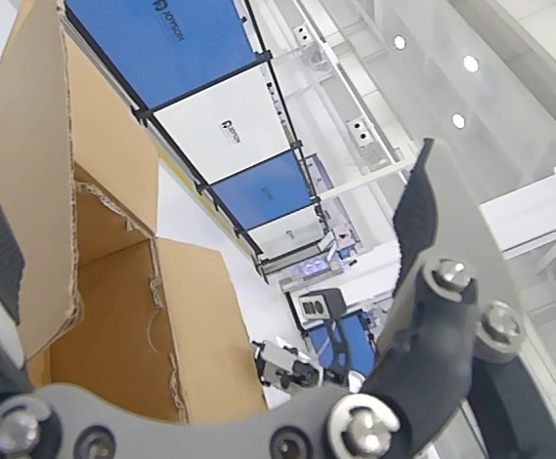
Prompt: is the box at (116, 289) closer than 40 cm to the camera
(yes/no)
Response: no

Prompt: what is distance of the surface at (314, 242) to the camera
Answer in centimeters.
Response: Estimated at 691.5 cm.

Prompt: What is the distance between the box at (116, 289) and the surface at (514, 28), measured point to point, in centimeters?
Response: I get 914.4 cm.

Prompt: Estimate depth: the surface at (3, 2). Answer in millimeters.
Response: Roughly 1885 mm.

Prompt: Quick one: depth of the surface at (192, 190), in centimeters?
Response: I'd say 445.6 cm.

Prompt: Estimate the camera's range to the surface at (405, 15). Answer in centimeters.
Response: Somewhere near 943.2 cm.

